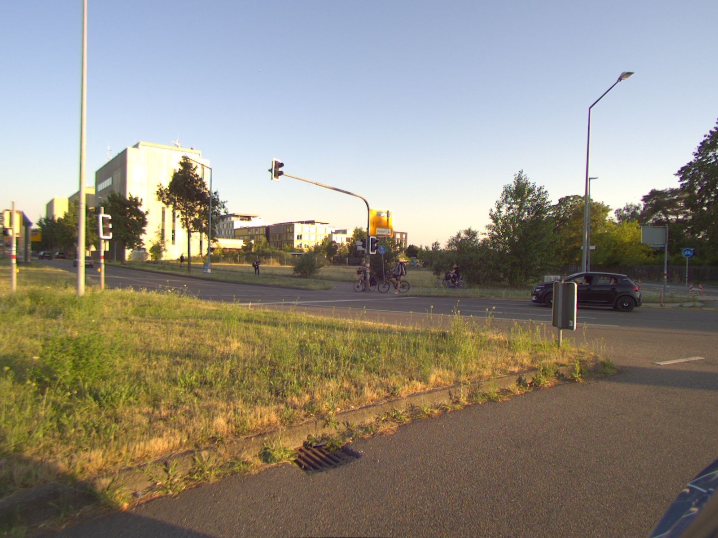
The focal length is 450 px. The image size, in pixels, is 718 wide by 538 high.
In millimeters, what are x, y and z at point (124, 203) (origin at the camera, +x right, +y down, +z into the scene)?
(-34928, -9357, 65151)

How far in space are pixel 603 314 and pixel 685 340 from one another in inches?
222

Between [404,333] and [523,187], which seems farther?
[523,187]

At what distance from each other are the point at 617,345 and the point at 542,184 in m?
23.7

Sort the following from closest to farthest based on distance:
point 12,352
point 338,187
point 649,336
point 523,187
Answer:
point 12,352 < point 649,336 < point 338,187 < point 523,187

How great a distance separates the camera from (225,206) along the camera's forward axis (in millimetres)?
42419

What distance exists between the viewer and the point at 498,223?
100 feet

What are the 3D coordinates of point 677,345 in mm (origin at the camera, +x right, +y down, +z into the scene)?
(6288, 1459, 9043)

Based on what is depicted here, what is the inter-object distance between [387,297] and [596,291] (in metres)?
8.82

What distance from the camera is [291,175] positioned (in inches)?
842

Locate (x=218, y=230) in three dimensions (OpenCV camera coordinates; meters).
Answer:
(-14.52, -3.89, 45.57)

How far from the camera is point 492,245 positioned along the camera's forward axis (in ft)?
101

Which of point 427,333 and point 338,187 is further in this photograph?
point 338,187

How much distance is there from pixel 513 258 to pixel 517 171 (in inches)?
226

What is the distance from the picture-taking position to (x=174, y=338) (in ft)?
22.7

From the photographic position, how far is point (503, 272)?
1261 inches

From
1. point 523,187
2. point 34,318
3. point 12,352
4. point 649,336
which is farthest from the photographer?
point 523,187

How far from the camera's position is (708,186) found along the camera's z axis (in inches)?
2269

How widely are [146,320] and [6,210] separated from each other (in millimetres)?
12100

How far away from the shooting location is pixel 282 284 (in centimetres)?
2896

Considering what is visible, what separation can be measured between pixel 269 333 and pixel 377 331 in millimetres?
1996

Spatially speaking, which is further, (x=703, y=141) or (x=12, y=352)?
(x=703, y=141)

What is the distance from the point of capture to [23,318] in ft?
28.3
